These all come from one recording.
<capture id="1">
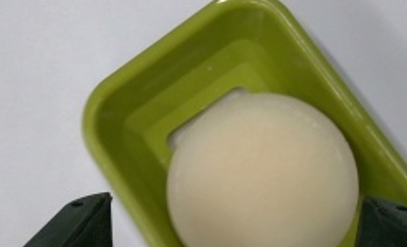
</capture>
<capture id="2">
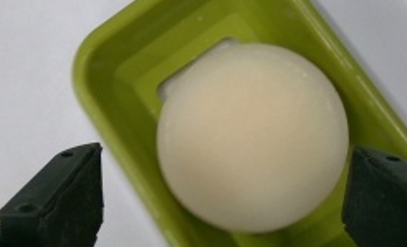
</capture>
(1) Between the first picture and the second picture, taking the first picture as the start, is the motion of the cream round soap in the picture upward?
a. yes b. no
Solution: a
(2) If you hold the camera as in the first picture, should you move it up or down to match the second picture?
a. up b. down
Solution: b
